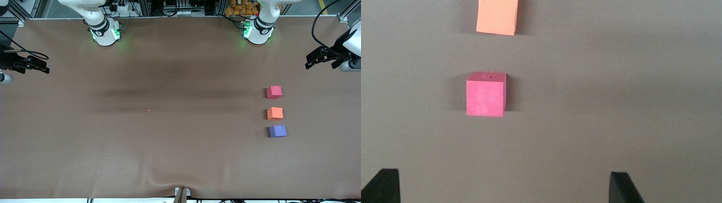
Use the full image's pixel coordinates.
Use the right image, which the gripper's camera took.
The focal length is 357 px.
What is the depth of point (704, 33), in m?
0.61
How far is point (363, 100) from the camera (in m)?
0.64
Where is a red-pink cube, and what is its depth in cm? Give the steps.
Pixel: (485, 95)
Opposite edges: (486, 72), (486, 115)
Span in the image = 115 - 72 = 43 px
Actual span ≈ 7.4 cm
Depth = focal length × actual span / span in the image = 357 × 7.4 / 43 = 61.4 cm
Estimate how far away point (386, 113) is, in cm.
64.3
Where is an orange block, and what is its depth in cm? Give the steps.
Pixel: (498, 13)
Opposite edges: (477, 12), (517, 16)
Span in the image = √((517 - 477)² + (16 - 12)²) = 40 px
Actual span ≈ 6.2 cm
Depth = focal length × actual span / span in the image = 357 × 6.2 / 40 = 55.3 cm
